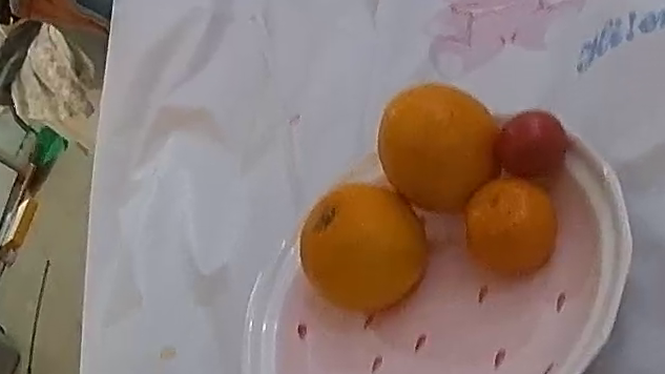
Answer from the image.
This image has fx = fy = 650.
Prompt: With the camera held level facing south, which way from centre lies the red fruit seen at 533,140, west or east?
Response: west

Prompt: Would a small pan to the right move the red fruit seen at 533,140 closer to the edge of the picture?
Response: no

